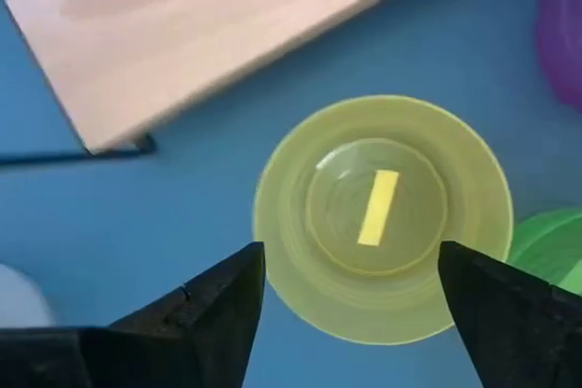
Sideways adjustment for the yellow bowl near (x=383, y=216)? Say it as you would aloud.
Three centimetres to the right
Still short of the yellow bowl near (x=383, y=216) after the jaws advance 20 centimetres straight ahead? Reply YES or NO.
NO
